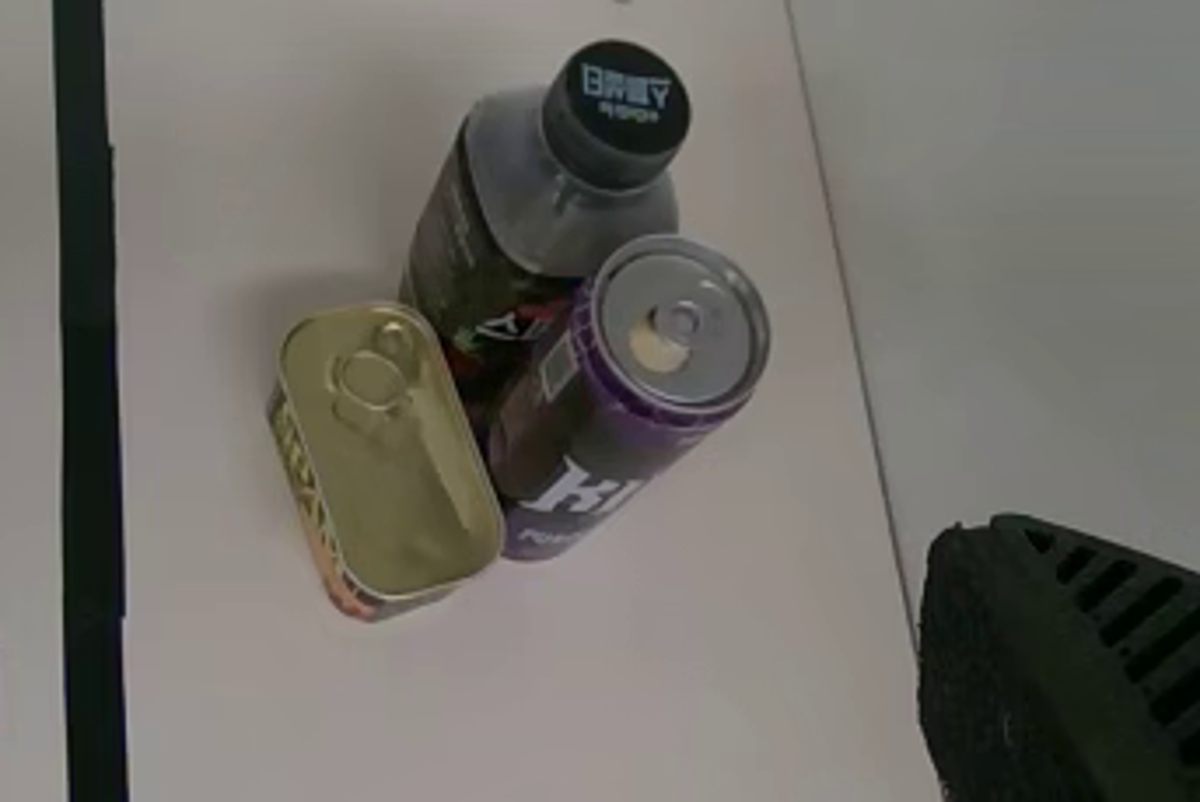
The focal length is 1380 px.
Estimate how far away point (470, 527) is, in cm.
45.5
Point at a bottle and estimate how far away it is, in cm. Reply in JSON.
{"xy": [558, 173], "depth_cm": 40.0}
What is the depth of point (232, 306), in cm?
50.4
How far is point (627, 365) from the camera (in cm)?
37.7
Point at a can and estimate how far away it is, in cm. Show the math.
Position in the image: (659, 358)
Edges: (551, 339), (672, 461)
Size in pixels = sqrt((672 - 551)^2 + (461 - 339)^2) = 172 px
Physical size ≈ 4.9 cm
Distance from the camera = focal length * physical size / size in pixels = 1380 * 4.9 / 172 = 39.3 cm
